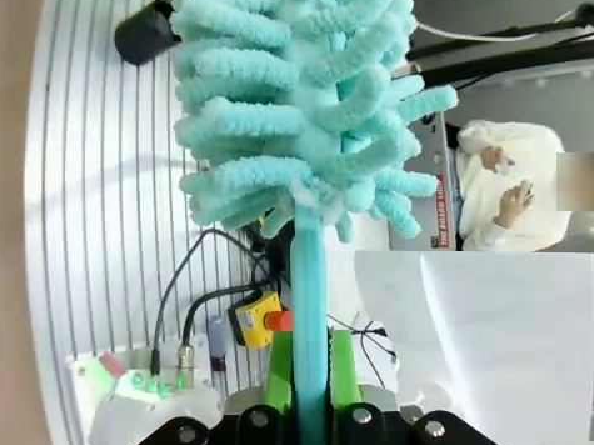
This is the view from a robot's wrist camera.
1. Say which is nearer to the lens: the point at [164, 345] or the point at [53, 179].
the point at [53, 179]
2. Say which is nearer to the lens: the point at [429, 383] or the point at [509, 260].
the point at [509, 260]
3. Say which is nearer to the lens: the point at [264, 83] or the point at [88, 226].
the point at [264, 83]
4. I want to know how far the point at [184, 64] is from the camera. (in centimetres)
12.0 centimeters
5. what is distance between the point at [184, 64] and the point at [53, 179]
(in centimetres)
48.5 centimeters
